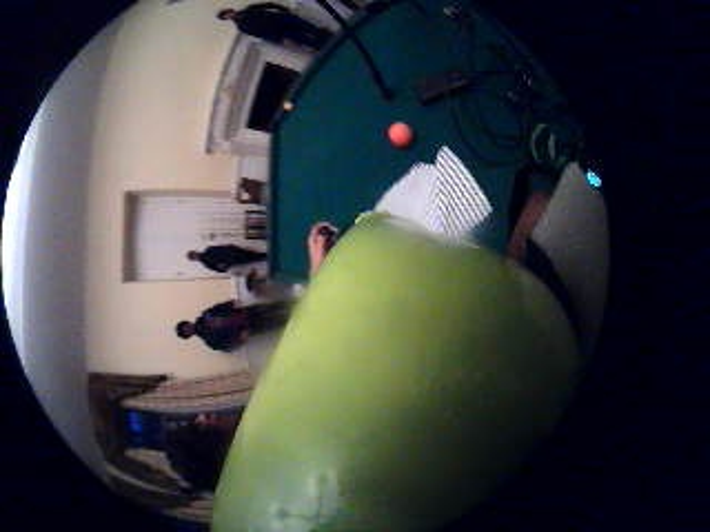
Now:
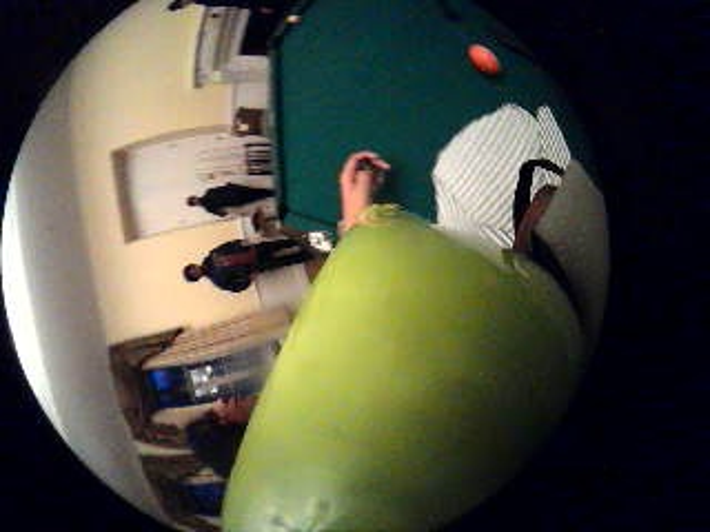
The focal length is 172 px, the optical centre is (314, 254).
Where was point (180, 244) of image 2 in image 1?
[176, 294]
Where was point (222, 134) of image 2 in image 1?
[226, 199]
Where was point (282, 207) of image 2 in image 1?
[273, 265]
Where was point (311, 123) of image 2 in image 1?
[297, 199]
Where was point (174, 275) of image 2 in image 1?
[164, 323]
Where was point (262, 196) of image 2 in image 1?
[257, 258]
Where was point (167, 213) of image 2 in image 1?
[167, 263]
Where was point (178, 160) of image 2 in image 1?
[184, 216]
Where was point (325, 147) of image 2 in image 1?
[306, 218]
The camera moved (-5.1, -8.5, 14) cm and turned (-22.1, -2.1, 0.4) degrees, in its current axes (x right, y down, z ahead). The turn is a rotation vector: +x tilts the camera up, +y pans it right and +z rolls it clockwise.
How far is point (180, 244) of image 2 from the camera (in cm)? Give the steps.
Match in image 1: (176, 294)
Lens distortion: too large to triangulate
Depth by eye ≈ 231.4 cm
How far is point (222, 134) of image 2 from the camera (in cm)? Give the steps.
Match in image 1: (226, 199)
Lens distortion: too large to triangulate
Depth by eye ≈ 236.8 cm
